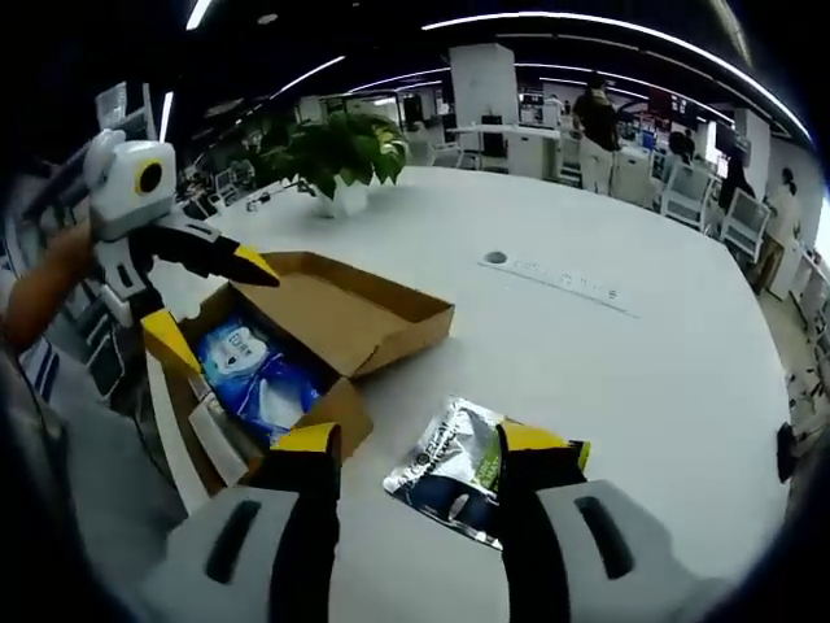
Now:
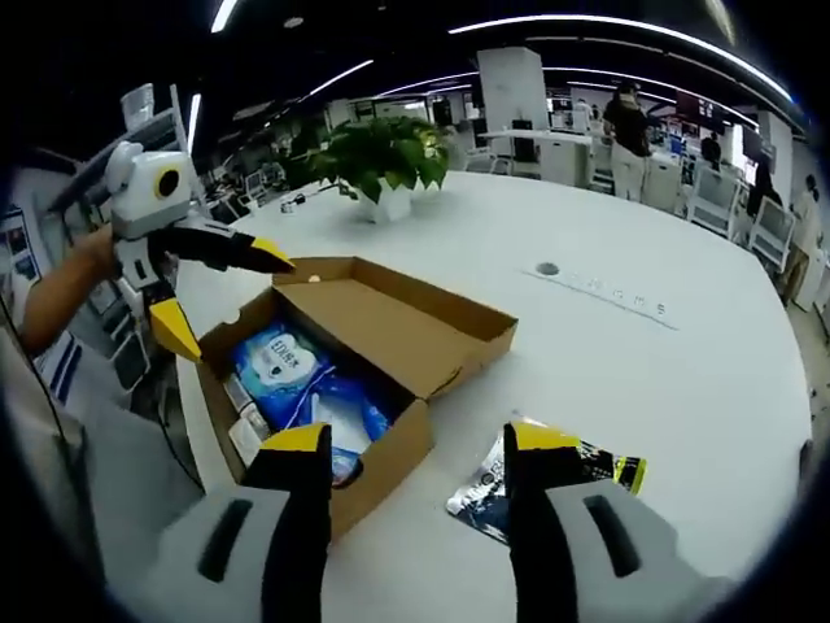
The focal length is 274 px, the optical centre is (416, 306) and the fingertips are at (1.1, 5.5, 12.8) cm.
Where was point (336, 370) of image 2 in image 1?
[283, 357]
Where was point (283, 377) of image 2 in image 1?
[237, 365]
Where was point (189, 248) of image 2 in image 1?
[170, 251]
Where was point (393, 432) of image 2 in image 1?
[320, 408]
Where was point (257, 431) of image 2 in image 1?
[215, 417]
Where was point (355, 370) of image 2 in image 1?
[298, 356]
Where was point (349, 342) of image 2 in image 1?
[290, 329]
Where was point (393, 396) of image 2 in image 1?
[325, 377]
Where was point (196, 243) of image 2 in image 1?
[177, 247]
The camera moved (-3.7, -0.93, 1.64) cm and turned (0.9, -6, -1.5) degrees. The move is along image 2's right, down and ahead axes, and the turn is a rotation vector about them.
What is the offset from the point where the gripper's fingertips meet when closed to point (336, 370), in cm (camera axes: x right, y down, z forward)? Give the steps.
In image 1: (283, 357)
Lens distortion: too large to triangulate
Depth ~ 26.9 cm
Right of the camera ~ -8.2 cm
Down from the camera ~ 6.5 cm
From the fingertips = (right, down, depth) - fingertips = (-8.2, 6.5, 26.9) - (1.1, 5.5, 12.8) = (-9.3, 1.0, 14.1) cm
Would closing now pinch that exact spot? no
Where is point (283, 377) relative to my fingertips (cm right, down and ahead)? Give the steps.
In image 1: (237, 365)
Lens distortion: too large to triangulate
Depth ~ 28.0 cm
Right of the camera ~ -15.2 cm
Down from the camera ~ 8.0 cm
From the fingertips = (right, down, depth) - fingertips = (-15.2, 8.0, 28.0) - (1.1, 5.5, 12.8) = (-16.3, 2.5, 15.2) cm
Would closing now pinch that exact spot? no
